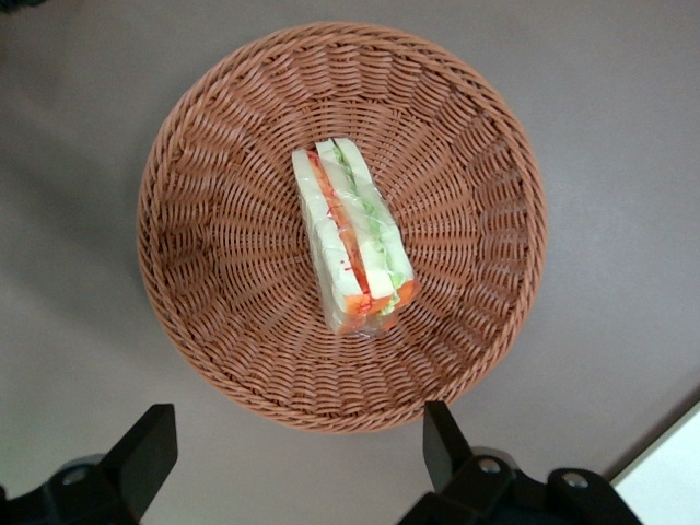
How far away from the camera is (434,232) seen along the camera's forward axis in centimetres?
33.8

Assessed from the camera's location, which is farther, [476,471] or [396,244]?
[396,244]

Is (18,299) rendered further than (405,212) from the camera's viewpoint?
Yes

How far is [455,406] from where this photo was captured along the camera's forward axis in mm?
386

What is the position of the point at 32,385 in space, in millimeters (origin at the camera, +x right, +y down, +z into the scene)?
(-288, 106, 379)

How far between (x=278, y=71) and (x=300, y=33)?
0.029m

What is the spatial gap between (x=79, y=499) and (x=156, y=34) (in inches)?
13.35

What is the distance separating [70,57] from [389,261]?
0.302 metres

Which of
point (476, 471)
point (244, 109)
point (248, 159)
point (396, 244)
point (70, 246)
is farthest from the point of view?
point (70, 246)

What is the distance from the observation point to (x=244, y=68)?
10.90 inches

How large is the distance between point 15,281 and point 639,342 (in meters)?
0.547

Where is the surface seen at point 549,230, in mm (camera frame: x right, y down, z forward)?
(165, -32, 355)

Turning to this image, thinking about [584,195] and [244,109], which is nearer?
[244,109]

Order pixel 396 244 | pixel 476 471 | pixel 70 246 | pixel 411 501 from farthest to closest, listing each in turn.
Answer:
pixel 411 501 → pixel 70 246 → pixel 396 244 → pixel 476 471

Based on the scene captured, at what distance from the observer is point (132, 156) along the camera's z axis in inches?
13.46

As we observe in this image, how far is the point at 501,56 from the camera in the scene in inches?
12.96

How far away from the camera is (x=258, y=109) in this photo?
0.315 metres

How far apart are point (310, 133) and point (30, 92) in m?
0.223

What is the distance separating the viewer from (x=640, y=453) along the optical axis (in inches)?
15.62

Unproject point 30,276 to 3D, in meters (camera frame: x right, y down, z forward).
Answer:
(-0.276, 0.007, 0.360)

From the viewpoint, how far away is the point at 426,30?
325 millimetres

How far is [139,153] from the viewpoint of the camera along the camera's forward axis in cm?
34.2

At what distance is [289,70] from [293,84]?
0.042 feet
